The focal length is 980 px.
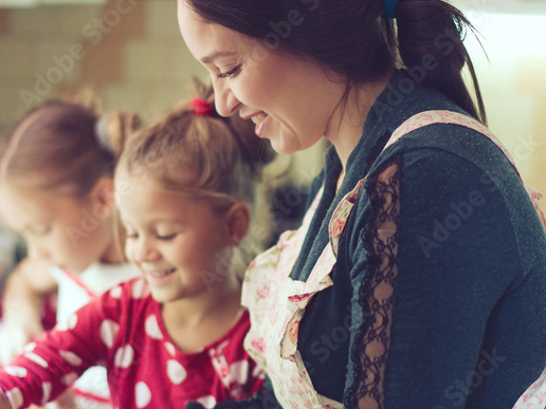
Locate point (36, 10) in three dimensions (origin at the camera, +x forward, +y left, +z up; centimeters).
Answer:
(259, 60, 50)

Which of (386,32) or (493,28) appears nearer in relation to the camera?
(386,32)

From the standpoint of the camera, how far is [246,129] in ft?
4.50

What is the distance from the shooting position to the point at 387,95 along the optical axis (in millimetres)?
963

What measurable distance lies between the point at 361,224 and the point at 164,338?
591 mm

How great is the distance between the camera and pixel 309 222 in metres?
1.12

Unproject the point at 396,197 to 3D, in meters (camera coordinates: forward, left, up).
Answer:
(0.82, -0.10, 0.01)

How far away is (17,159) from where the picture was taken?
2.05m

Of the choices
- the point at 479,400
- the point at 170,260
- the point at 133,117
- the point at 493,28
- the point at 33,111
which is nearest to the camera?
the point at 479,400

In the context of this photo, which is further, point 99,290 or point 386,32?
point 99,290

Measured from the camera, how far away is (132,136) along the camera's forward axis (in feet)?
4.62

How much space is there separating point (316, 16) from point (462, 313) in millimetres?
319

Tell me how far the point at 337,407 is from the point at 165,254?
1.51ft

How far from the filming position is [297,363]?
93cm

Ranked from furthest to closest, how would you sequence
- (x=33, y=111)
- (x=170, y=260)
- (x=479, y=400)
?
(x=33, y=111), (x=170, y=260), (x=479, y=400)

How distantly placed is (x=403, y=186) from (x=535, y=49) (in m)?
1.92

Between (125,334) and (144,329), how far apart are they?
0.03 meters

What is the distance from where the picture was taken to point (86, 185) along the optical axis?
194 cm

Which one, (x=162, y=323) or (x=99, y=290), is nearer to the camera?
(x=162, y=323)

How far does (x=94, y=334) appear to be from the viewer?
4.50ft

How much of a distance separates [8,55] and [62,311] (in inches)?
36.4

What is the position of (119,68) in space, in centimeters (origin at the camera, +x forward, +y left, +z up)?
(265, 40, 36)

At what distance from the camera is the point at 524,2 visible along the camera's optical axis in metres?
2.25
